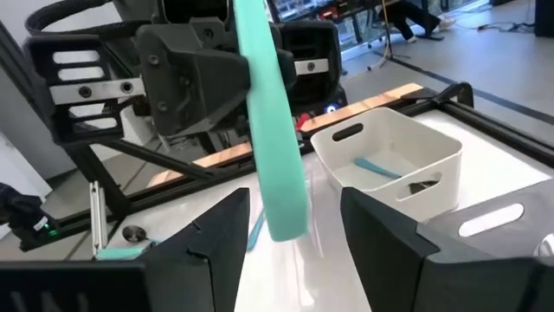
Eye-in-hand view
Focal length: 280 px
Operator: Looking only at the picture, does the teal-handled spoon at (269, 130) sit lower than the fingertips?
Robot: no
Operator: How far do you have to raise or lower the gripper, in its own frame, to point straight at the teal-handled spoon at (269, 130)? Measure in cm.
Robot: up 2.6cm
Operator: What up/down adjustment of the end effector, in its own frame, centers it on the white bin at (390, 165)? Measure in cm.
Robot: down 12.0cm
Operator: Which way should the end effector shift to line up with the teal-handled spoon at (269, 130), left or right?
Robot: left
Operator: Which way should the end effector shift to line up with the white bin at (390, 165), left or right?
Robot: right
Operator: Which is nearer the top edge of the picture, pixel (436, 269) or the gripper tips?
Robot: the gripper tips
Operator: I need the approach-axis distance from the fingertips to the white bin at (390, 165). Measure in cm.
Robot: 33.4cm
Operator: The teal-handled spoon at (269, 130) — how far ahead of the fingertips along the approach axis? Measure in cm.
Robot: 1.3cm
